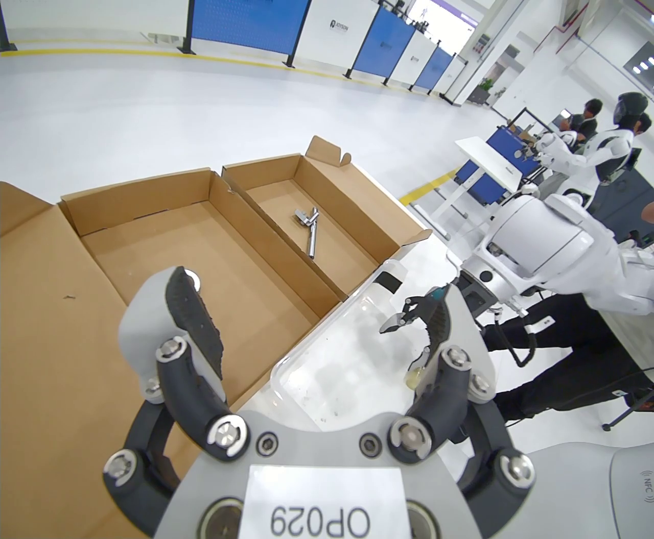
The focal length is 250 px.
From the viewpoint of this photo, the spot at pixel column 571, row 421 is 1.7 m away.
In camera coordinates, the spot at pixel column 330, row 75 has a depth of 3.5 m.
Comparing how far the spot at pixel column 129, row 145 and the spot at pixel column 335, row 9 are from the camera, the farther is the spot at pixel column 335, row 9.
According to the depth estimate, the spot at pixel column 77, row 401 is 0.2 m from the camera.
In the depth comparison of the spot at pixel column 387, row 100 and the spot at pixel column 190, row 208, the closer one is the spot at pixel column 190, row 208.
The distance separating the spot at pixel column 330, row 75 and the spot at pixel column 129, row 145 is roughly 3.4 m.
